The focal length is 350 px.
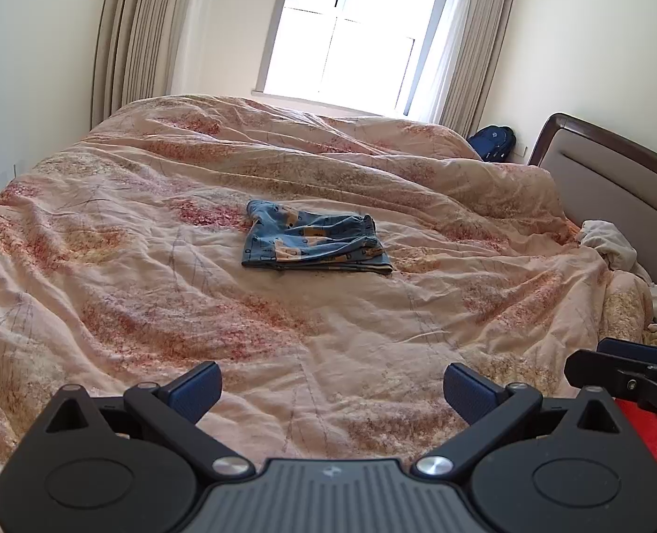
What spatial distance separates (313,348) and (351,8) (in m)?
3.439

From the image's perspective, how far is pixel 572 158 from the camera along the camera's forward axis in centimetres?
148.8

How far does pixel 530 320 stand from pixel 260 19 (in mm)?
2648

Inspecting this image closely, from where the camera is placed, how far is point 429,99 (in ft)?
8.385

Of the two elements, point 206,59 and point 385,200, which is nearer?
point 385,200

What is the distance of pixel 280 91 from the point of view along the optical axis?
261.9 centimetres

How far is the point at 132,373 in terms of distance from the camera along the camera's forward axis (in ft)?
0.974

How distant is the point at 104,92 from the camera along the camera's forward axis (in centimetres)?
198.4

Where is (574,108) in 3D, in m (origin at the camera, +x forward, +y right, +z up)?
(1.571, 1.482, 0.983)

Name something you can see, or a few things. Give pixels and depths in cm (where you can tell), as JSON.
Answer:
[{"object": "blue backpack", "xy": [493, 142], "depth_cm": 222.7}, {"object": "pink floral duvet", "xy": [141, 294], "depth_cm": 38.7}, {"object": "bright window", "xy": [343, 35]}, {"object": "padded headboard", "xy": [619, 176], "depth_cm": 119.2}, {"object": "blue patterned pants", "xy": [313, 242], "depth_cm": 56.7}]

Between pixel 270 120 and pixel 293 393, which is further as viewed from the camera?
pixel 270 120

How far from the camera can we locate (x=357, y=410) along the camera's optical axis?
322 millimetres

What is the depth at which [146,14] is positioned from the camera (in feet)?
5.718

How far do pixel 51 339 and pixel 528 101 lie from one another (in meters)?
2.762

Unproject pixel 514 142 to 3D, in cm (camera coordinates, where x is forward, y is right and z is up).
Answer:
(219.3, 136.2, 93.2)

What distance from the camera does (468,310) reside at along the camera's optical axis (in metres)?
0.512

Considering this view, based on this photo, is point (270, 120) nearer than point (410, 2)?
Yes

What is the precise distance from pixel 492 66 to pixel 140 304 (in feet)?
10.139
